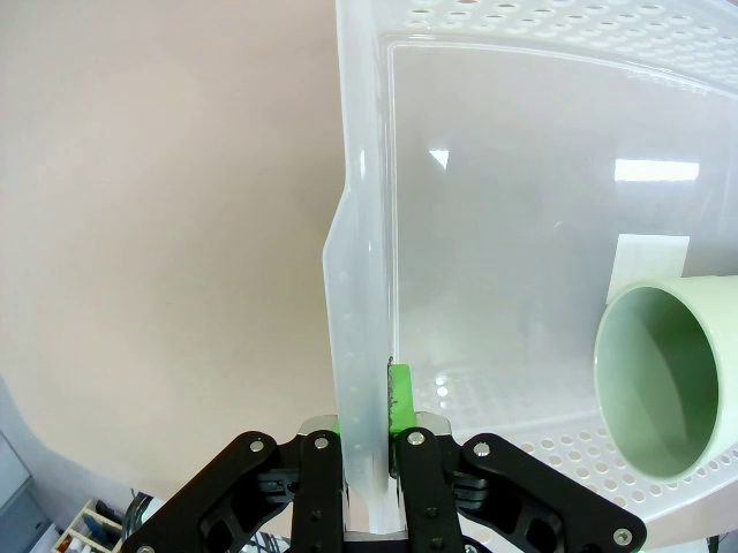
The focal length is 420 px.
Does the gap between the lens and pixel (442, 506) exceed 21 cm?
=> no
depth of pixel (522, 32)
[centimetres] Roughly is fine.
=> 14
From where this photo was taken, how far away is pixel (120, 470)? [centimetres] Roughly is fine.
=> 40
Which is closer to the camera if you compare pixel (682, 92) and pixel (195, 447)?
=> pixel (682, 92)
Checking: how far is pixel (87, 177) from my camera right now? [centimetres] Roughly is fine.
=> 25
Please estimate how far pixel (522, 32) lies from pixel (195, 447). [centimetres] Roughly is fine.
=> 39
